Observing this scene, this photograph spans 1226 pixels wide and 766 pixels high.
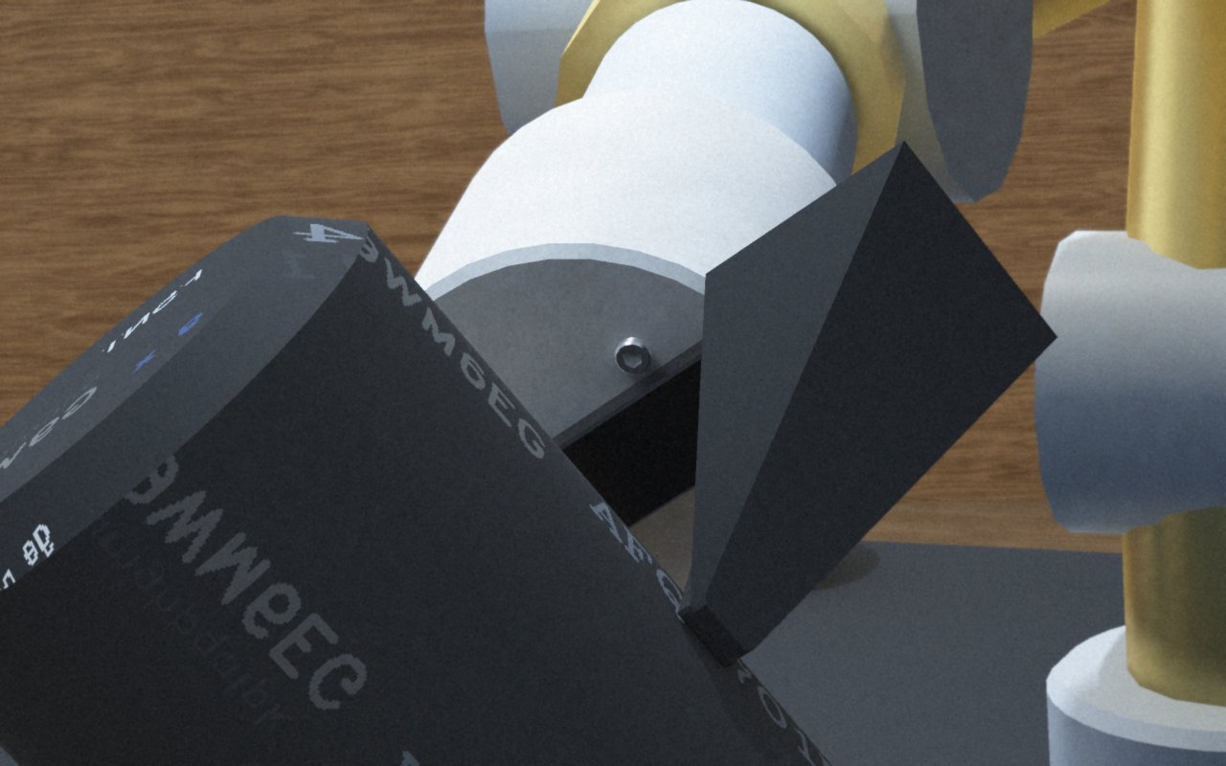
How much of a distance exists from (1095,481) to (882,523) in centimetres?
339.1

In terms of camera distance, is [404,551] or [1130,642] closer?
[404,551]

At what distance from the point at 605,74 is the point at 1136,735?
1.017 feet

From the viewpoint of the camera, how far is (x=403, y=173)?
421.9cm

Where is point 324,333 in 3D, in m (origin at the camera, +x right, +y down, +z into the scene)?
(-0.028, -0.005, 0.253)

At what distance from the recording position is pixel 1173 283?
67.3 cm

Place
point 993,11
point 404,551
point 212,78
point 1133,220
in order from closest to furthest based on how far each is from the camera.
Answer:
point 404,551 → point 993,11 → point 1133,220 → point 212,78

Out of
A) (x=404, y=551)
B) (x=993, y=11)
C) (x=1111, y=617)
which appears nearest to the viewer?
(x=404, y=551)

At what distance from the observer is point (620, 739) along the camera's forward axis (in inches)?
10.33

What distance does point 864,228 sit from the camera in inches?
12.18

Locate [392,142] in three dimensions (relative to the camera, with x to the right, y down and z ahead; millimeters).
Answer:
(-360, -393, 4211)

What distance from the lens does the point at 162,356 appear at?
254 mm

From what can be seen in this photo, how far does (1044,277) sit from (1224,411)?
3.412 m

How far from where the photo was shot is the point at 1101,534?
389.9 centimetres

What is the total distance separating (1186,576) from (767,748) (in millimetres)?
430

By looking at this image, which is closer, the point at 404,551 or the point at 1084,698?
the point at 404,551

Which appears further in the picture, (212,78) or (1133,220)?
(212,78)

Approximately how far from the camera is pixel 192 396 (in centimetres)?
24.7

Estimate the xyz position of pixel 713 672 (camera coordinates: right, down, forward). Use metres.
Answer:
(0.011, 0.031, 0.277)

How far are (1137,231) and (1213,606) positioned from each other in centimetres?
10.3

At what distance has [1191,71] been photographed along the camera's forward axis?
2.250 feet

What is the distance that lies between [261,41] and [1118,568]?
135.15 inches

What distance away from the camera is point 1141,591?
700mm
